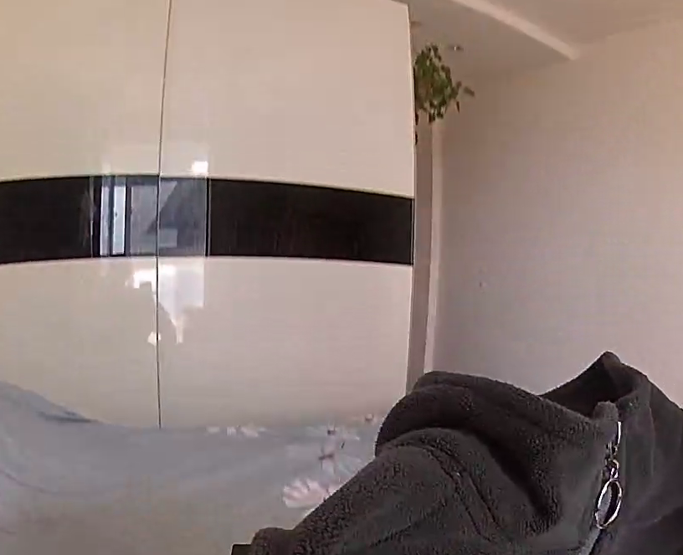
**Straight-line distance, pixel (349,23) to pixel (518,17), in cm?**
107.0 cm

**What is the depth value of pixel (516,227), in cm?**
317.8 cm

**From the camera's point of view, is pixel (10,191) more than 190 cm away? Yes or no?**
no

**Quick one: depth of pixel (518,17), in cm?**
246.8 cm

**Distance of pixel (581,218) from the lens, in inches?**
106.7 in

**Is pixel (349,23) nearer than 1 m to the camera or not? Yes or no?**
no

